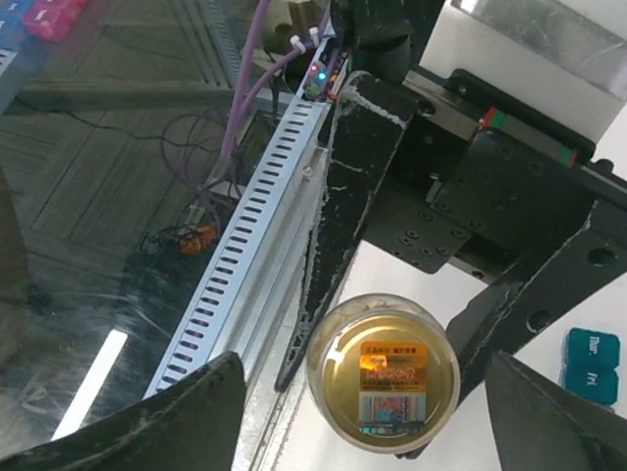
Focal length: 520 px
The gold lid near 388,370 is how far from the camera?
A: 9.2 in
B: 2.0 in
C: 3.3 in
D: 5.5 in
D: 5.5 in

